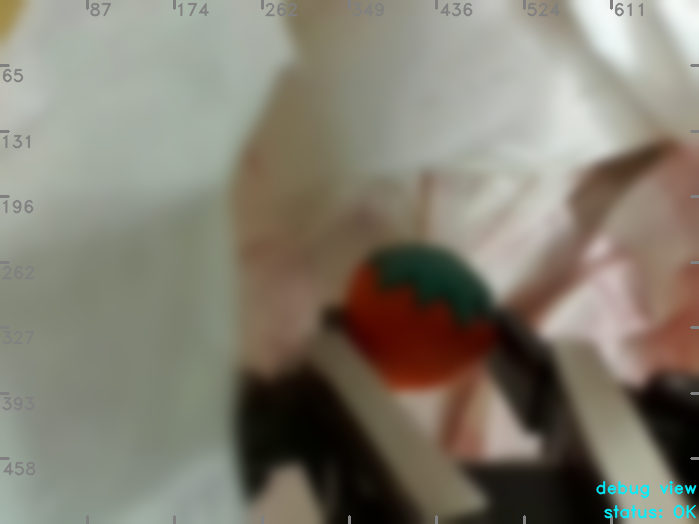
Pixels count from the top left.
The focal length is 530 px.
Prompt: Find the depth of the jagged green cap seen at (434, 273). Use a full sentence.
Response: From the lens, the jagged green cap seen at (434, 273) is about 6.0 in away.

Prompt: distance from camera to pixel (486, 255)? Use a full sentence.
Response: Pixel (486, 255) sits 8.7 in from the camera.

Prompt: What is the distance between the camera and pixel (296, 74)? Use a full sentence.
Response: The depth at pixel (296, 74) is 6.4 in.

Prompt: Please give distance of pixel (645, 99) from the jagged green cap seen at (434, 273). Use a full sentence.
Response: The actual distance between pixel (645, 99) and the jagged green cap seen at (434, 273) is close to 3.4 in.

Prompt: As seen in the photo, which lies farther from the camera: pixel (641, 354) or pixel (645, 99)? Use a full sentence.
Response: When pixel (641, 354) and pixel (645, 99) are compared by camera distance, the farther is pixel (641, 354).

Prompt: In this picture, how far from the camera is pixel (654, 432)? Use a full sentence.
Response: Pixel (654, 432) sits 4.5 in from the camera.

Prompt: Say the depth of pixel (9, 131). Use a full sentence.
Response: The distance between the camera and pixel (9, 131) comes out to 3.5 in.

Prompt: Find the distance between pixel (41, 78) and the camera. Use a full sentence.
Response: Measured from the camera, pixel (41, 78) is 3.6 in away.

